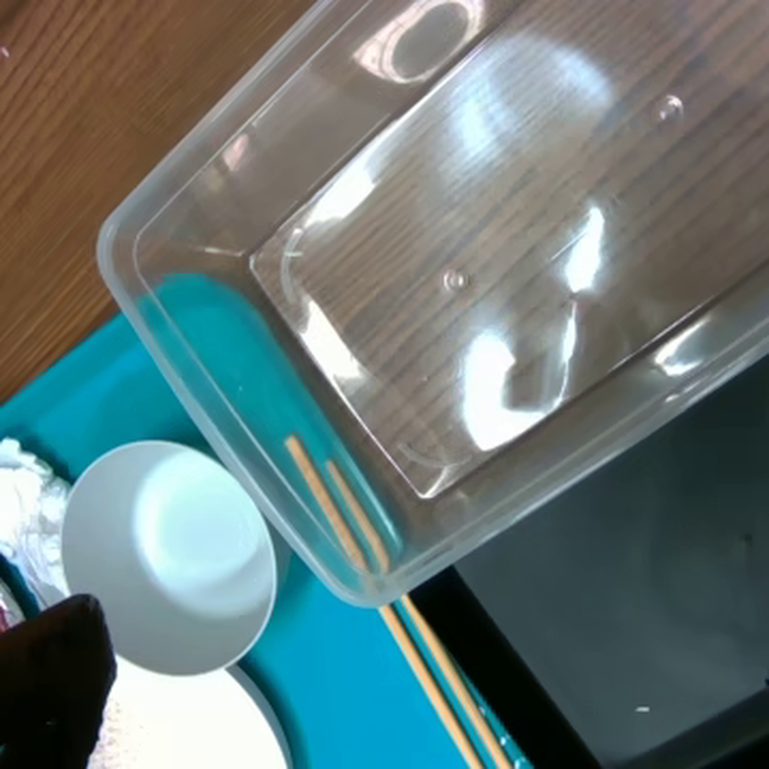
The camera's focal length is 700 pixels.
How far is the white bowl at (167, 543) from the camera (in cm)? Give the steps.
Real size ~ 12.4 cm
Edges: (98, 459), (241, 654)
Apparent size = sqrt((241 - 98)**2 + (654 - 459)**2) = 242 px
Distance = focal length * real size / apparent size = 700 * 12.4 / 242 = 35.9 cm
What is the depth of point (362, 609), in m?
0.368
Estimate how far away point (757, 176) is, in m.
0.303
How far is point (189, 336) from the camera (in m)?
0.374
